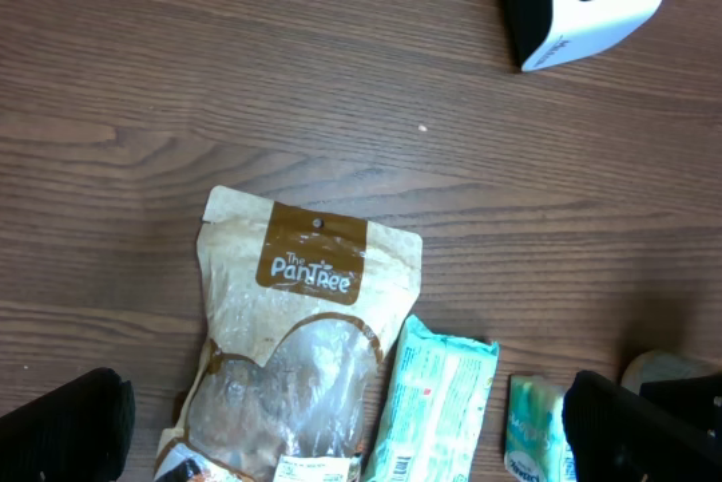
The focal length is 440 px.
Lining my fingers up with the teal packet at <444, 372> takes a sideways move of eight centimetres to the right.
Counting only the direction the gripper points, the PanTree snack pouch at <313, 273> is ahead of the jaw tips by eighteen centimetres.
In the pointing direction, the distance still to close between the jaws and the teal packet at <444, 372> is sixteen centimetres.
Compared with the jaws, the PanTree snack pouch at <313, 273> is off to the left.
